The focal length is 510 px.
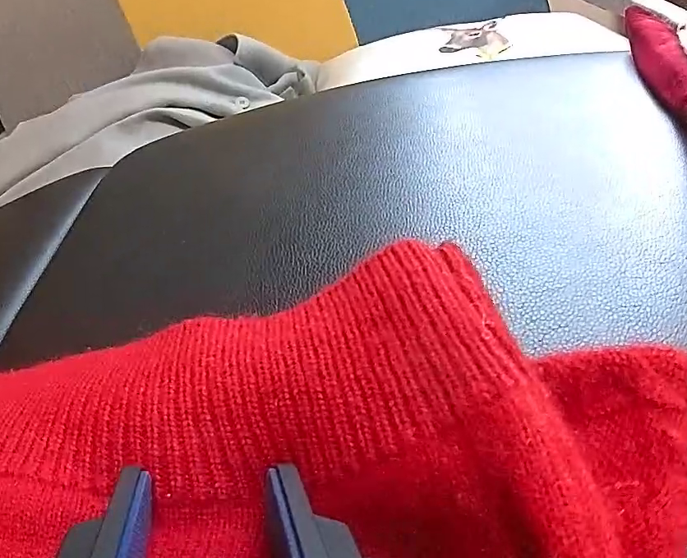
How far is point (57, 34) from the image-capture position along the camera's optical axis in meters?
0.81

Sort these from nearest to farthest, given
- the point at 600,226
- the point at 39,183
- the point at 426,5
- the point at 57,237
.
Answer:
the point at 600,226 → the point at 57,237 → the point at 39,183 → the point at 426,5

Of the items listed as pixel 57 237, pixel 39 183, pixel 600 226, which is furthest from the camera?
pixel 39 183

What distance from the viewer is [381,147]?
29.6 centimetres

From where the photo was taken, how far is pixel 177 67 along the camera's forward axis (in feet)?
2.37

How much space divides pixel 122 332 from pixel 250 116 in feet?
0.79

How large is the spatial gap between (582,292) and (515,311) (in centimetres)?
2.9

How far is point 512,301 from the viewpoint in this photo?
0.591 ft

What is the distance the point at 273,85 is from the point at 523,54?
0.39m

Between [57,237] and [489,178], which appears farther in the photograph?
[57,237]

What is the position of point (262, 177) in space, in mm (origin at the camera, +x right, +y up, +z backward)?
(-48, 63, -306)

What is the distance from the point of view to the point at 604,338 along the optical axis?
157 millimetres

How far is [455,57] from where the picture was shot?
1.971ft

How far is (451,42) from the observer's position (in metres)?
0.63

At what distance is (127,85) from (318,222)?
63.8cm

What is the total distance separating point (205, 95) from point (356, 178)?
1.666 feet

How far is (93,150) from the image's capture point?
64.5 cm

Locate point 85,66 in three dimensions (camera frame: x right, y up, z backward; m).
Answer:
(-0.474, 0.439, -0.839)

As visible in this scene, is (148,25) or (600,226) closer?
(600,226)

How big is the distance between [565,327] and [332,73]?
25.49 inches

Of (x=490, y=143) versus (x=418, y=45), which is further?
(x=418, y=45)

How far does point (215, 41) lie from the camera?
818 mm

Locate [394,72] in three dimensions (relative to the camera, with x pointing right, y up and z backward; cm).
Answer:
(7.8, 26.8, -62.6)
